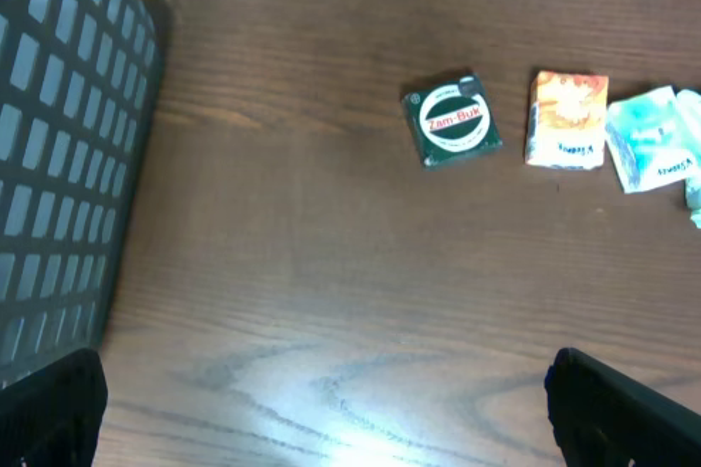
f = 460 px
1. How far apart sideways are the gripper tips and the packet seen at 653,142, and in what direction?
A. right by 256 millimeters
B. left by 256 millimeters
A
2. Forward distance along the approach axis, fingertips to the packet seen at 653,142?
A. 144 millimeters
B. 269 millimeters
B
